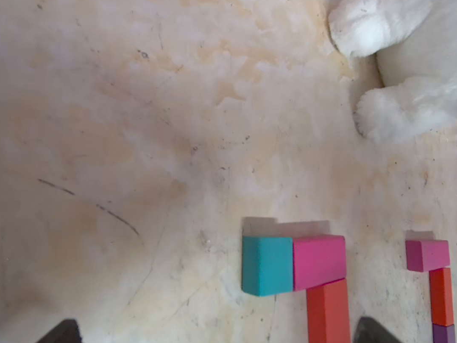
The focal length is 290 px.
required jaw opening for the teal block @ [266, 251] (cm): 3.1
nearer item, the teal block @ [266, 251] vs the magenta square @ [319, 253]: teal block
real distance the small magenta block @ [427, 253] to the teal block @ [266, 251] (cm): 24.8
